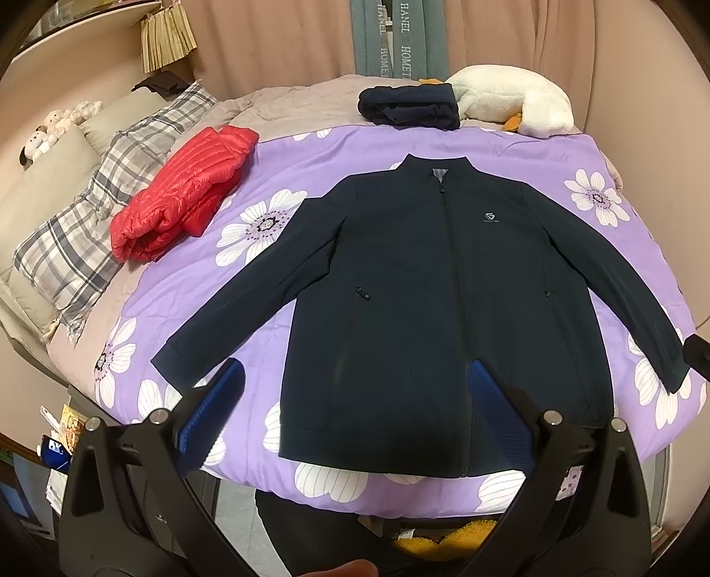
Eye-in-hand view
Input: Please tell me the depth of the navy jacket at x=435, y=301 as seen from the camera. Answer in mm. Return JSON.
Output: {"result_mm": 411}
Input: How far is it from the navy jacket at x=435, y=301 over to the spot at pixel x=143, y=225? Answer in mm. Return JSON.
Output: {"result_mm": 670}
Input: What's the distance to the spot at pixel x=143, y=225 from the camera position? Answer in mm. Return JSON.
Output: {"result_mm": 510}
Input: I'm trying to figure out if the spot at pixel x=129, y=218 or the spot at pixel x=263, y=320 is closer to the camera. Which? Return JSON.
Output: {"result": "spot at pixel x=263, y=320"}
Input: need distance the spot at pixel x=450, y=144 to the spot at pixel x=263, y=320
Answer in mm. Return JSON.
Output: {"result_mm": 689}
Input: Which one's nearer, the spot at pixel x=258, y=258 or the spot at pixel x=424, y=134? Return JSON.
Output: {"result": "spot at pixel x=258, y=258"}
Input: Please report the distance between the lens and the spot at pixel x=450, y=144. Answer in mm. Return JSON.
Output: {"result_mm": 697}
